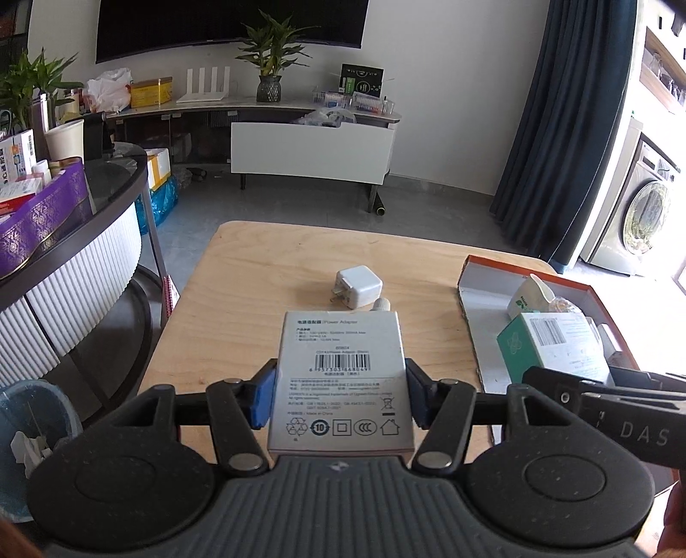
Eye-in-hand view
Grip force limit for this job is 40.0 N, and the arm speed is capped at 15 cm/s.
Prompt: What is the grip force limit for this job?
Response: 40.0 N

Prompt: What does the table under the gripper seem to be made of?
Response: It seems to be made of light-coloured wood or a wood-look board.

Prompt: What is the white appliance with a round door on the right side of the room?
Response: A front-loading washing machine

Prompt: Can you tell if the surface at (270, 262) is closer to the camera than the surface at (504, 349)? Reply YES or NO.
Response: NO.

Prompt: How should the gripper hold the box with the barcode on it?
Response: Grip it gently by its opposite sides so the cardboard isn't crushed.

